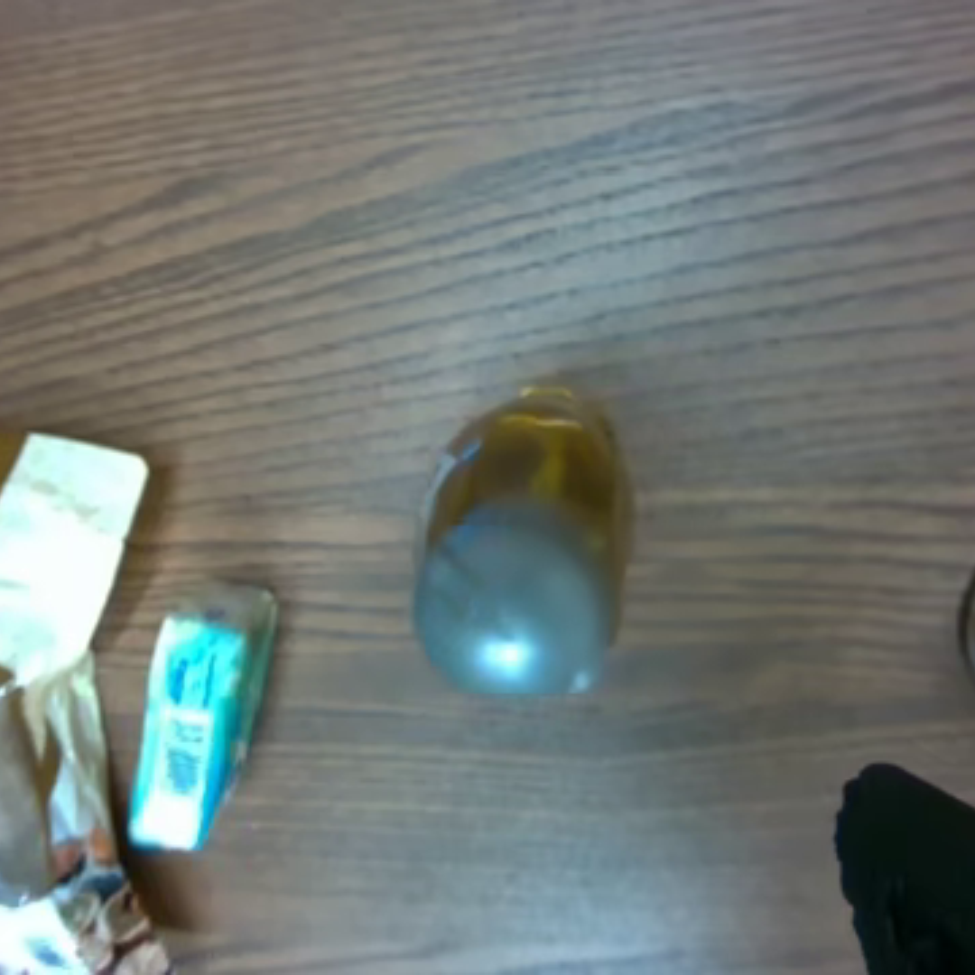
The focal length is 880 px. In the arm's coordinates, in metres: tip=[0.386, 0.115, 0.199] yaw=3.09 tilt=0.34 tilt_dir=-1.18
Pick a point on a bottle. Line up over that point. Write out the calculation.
Bottle: pixel (524, 532)
Going straight down, the gripper lands at: (460, 682)
Offset right in the image ≈ 0.009 m
Offset up in the image ≈ 0.021 m
Image right, in the arm's axes = (cos(yaw), sin(yaw)) = (cos(3.09), sin(3.09)) = (-0.999, 0.052)
Image up, in the arm's axes = (-sin(yaw), cos(yaw)) = (-0.052, -0.999)
Move = offset right * image right + offset up * image up = 0.009 * (-0.999, 0.052) + 0.021 * (-0.052, -0.999) = (-0.010, -0.021) m
Target = tip + move = (0.386, 0.115) + (-0.010, -0.021) = (0.376, 0.094) m
Length of the move = sqrt((-0.010)^2 + (-0.021)^2) = 0.023 m
Lined up before the move (within 0.02 m)? 0.023 >= 0.02, so no
